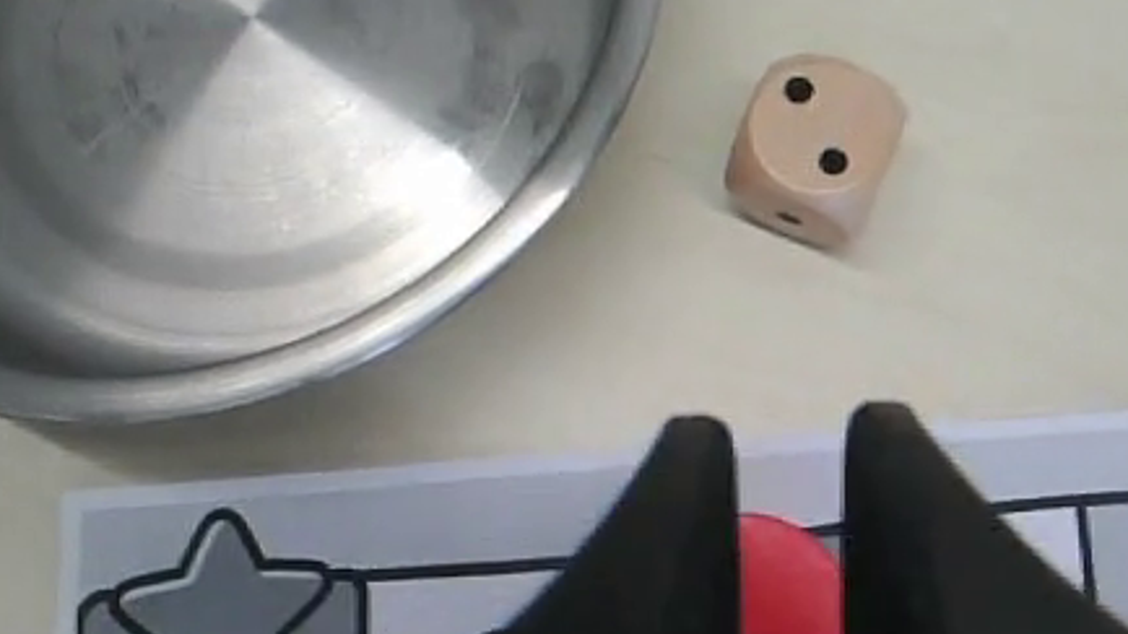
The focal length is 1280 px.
Is the die narrow enough to grasp if the fingers open to 1 cm? True or false?

False

Holding the camera still, in which sideways direction must the die be moved to be centred in the image?

left

